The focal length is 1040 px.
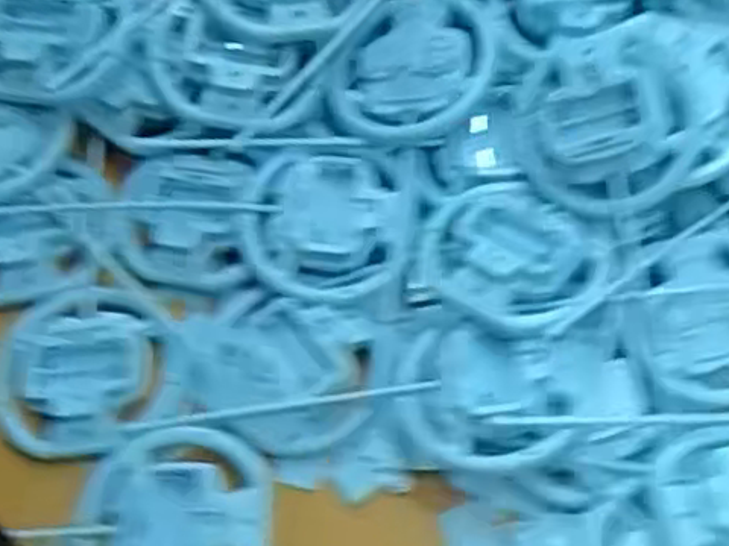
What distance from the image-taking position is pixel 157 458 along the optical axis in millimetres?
573

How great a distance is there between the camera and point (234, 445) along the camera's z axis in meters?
0.57

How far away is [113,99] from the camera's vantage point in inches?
25.58

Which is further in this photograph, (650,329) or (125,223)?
(125,223)

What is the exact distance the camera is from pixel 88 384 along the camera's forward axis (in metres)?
0.59

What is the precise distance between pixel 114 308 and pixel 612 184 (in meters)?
0.30

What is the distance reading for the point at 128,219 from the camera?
2.067 feet

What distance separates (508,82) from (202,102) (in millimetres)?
181

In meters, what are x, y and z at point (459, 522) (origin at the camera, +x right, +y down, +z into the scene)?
(0.051, 0.135, 0.557)

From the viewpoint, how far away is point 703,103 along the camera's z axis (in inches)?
21.58

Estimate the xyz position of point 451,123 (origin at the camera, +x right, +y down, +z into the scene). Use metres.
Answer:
(0.051, -0.088, 0.604)

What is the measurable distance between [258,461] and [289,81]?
0.22 m

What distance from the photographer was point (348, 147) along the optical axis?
2.023 feet

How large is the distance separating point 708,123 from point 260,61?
0.864 feet

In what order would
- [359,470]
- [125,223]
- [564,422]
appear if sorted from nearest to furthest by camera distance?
[564,422]
[359,470]
[125,223]

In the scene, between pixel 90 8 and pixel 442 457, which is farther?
pixel 90 8

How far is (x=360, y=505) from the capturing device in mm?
567

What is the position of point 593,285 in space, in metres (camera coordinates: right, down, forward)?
(0.123, 0.007, 0.551)

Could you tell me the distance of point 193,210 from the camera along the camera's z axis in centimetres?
62.2

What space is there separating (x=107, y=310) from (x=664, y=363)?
323mm

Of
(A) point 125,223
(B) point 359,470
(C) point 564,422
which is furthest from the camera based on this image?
(A) point 125,223

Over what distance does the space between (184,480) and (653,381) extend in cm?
25.5
